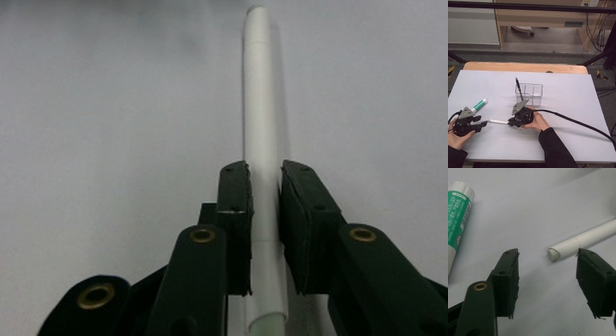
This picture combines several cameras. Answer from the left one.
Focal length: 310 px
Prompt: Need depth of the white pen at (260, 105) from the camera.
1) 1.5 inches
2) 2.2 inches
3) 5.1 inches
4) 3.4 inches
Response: 3)

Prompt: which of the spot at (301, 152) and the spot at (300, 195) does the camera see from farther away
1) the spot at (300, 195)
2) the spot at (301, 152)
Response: 2)

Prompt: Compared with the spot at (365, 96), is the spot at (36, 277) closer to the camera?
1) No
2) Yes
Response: 2)

